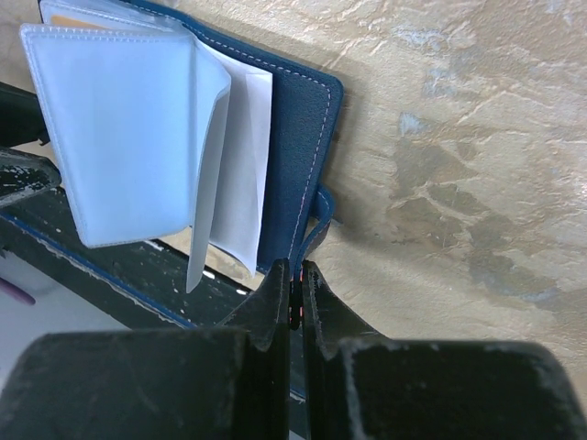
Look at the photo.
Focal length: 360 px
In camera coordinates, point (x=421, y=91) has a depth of 0.119 m.
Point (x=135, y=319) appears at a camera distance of 0.285 m.
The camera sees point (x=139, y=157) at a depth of 0.141 m.
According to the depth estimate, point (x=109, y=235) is 0.152 m from the camera.
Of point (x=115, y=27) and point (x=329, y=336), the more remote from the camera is point (x=115, y=27).
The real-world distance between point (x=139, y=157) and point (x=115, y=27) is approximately 0.050 m.
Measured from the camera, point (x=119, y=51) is 0.122 m away.
